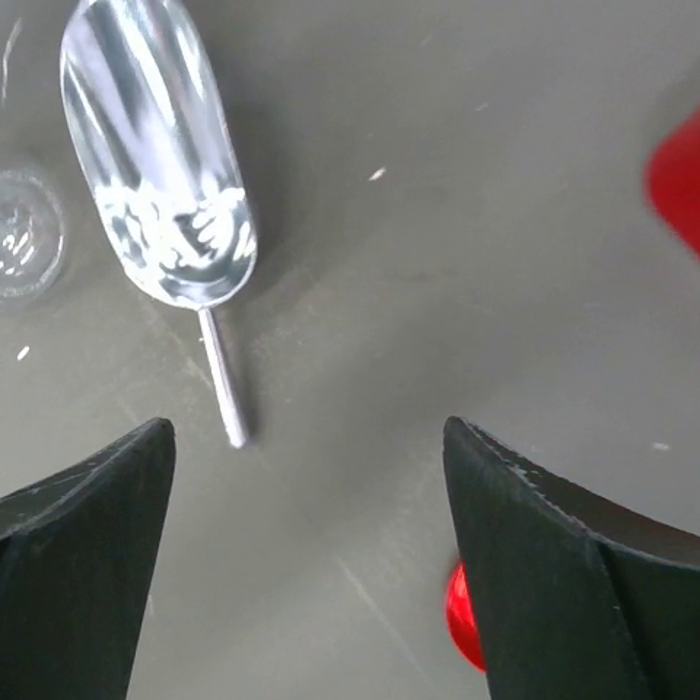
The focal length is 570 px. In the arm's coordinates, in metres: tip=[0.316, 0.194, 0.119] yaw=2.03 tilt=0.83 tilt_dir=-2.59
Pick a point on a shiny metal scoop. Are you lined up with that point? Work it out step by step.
Shiny metal scoop: pixel (142, 102)
Going straight down, the gripper lands at: (334, 389)
Offset right in the picture ≈ -0.066 m
Offset up in the picture ≈ 0.107 m
Picture right, in the arm's axes = (cos(yaw), sin(yaw)) = (cos(2.03), sin(2.03)) = (-0.443, 0.896)
Picture up, in the arm's axes = (-sin(yaw), cos(yaw)) = (-0.896, -0.443)
Move = offset right × picture right + offset up × picture up = -0.066 × (-0.443, 0.896) + 0.107 × (-0.896, -0.443) = (-0.067, -0.107) m
Target = tip + move = (0.316, 0.194) + (-0.067, -0.107) = (0.249, 0.087) m
Length of the move = √((-0.067)² + (-0.107)²) = 0.126 m
Lined up (within 0.02 m)? 0.126 ≥ 0.02, so no
